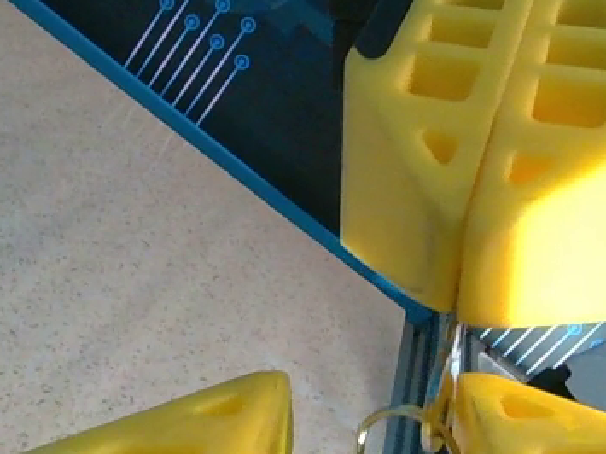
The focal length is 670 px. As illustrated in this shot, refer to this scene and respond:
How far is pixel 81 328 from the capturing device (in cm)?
45.0

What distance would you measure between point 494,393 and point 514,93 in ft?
0.133

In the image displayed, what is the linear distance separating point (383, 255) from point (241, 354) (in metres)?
0.444

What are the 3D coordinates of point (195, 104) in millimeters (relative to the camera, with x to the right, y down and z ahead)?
(-127, -145, 793)

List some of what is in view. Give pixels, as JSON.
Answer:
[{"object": "thin golden ring", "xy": [364, 451]}, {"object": "key", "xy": [453, 349]}]

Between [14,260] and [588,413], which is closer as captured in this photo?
[588,413]

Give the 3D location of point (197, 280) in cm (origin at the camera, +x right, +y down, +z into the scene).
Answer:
(-8.6, 4.3, 56.3)

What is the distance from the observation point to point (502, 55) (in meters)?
0.095

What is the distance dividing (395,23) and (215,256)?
0.512 m

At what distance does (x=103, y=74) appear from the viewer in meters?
0.760

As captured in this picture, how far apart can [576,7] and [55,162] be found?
524 millimetres

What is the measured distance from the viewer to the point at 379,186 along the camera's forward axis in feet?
0.305

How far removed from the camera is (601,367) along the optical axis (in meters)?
0.439

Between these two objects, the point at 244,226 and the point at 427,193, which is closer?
the point at 427,193

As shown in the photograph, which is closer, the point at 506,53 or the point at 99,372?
the point at 506,53

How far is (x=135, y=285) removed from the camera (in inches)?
20.21

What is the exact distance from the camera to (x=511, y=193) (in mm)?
78

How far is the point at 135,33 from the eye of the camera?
0.781 m
